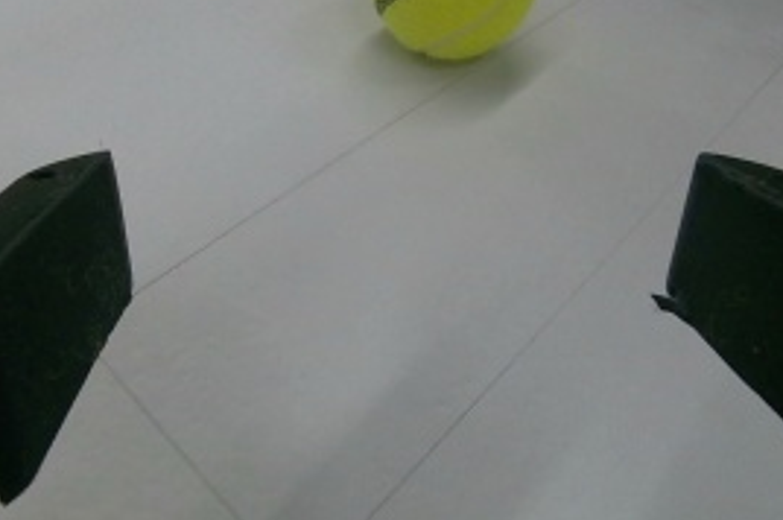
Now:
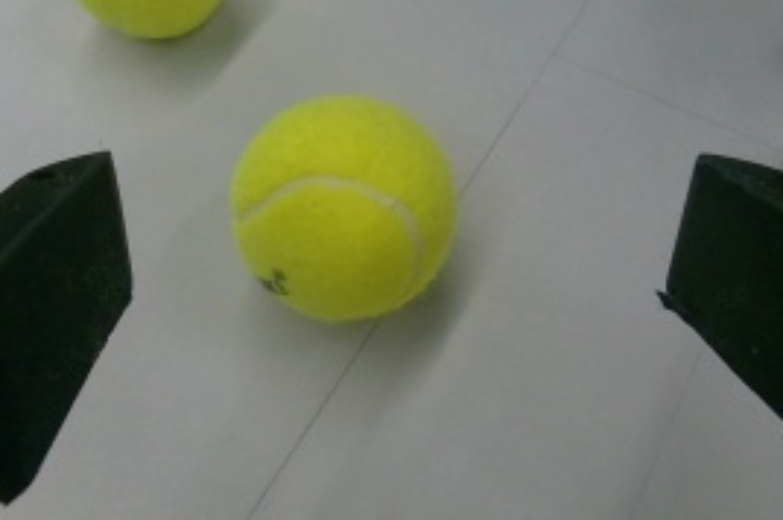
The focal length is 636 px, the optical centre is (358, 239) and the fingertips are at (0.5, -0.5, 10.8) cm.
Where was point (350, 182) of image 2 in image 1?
out of view
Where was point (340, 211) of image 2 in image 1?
out of view
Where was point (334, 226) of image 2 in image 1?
out of view
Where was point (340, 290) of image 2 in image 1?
out of view
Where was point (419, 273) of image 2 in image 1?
[507, 3]
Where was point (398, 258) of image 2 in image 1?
out of view
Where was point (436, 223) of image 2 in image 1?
out of view
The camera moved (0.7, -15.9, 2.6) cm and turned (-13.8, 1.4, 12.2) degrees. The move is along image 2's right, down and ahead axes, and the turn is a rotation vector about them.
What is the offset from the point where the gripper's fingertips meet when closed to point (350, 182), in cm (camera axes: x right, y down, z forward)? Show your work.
Match in image 1: out of view, so can't triangulate
Depth by eye ≈ 16.1 cm
Right of the camera = (x - centre x) * depth / focal length = (350 - 358) * 16.1 / 636 = -0.2 cm
Down from the camera = (y - centre y) * depth / focal length = (182 - 239) * 16.1 / 636 = -1.4 cm
From the fingertips = (right, down, depth) - fingertips = (-0.2, -1.4, 16.1) - (0.5, -0.5, 10.8) = (-0.7, -0.9, 5.3) cm
Would closing now pinch that exact spot? no
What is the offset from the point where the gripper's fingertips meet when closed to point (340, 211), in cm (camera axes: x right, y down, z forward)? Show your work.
Match in image 1: out of view, so can't triangulate
Depth by eye ≈ 16.0 cm
Right of the camera = (x - centre x) * depth / focal length = (340 - 358) * 16.0 / 636 = -0.5 cm
Down from the camera = (y - centre y) * depth / focal length = (211 - 239) * 16.0 / 636 = -0.7 cm
From the fingertips = (right, down, depth) - fingertips = (-0.5, -0.7, 16.0) - (0.5, -0.5, 10.8) = (-1.0, -0.2, 5.2) cm
Would closing now pinch that exact spot? no
